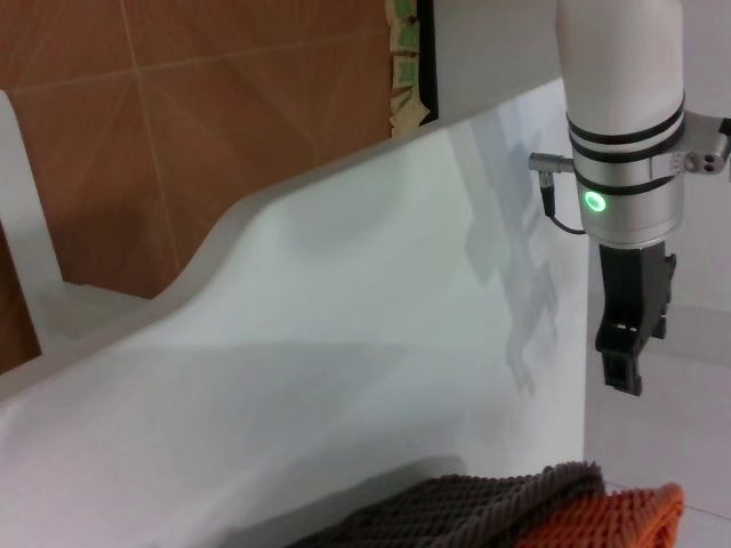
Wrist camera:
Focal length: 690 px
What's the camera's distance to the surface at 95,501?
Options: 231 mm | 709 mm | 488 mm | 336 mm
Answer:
231 mm
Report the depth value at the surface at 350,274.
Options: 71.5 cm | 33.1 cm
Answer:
33.1 cm
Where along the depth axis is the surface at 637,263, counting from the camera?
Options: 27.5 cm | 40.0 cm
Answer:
40.0 cm
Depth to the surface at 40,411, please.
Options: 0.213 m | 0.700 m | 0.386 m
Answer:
0.213 m
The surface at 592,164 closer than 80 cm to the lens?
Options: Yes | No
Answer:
Yes
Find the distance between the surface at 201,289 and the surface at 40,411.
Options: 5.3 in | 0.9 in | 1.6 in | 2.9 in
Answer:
2.9 in
